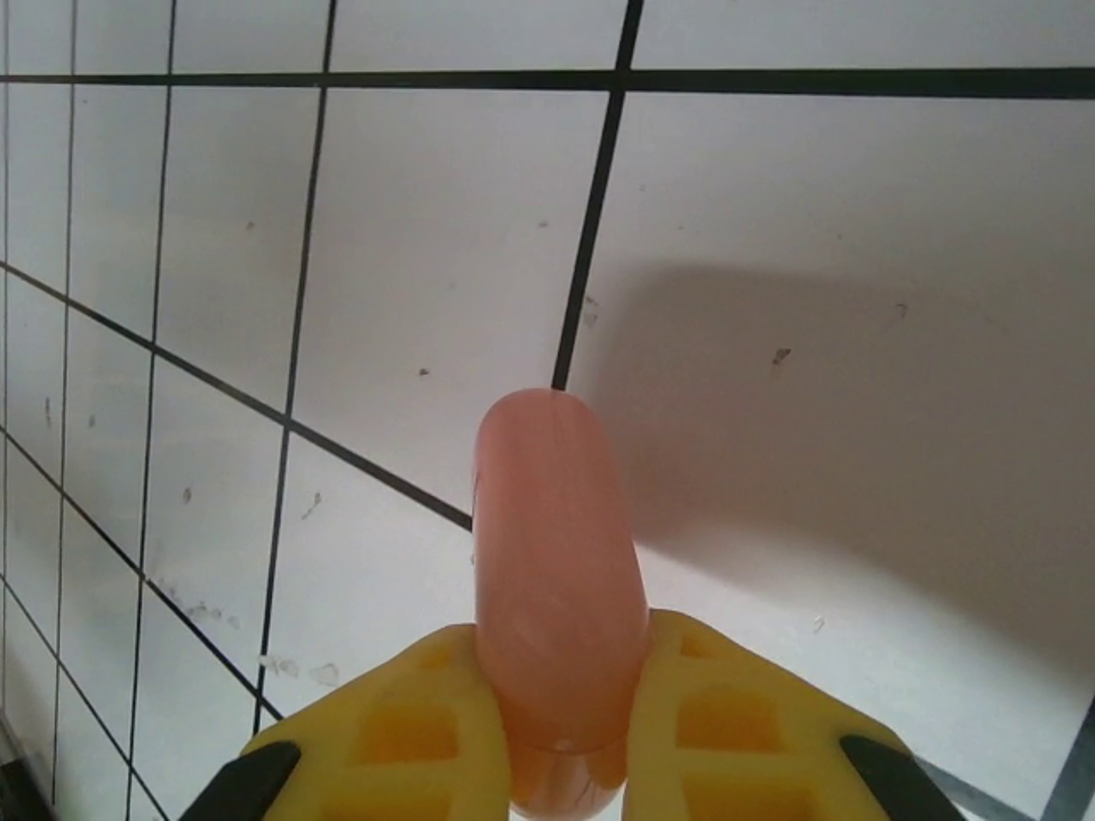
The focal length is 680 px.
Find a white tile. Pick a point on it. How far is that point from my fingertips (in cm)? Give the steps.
Where the fingertips would meet: at (562, 667), depth: about 9.3 cm
White tile: at (242, 141), depth: about 21.6 cm
Forward = object depth - fingertip depth = 21.6 - 9.3 = 12.3 cm
Right of the fingertips: about -10.0 cm
Down from the fingertips: about -12.4 cm
Straight-line distance = sqrt(forward^2 + right^2 + down^2) = sqrt(12.3^2 + (-10.0)^2 + (-12.4)^2) = 20.1 cm
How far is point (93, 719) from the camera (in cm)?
34.3
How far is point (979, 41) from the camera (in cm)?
9.4
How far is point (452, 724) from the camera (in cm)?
6.9
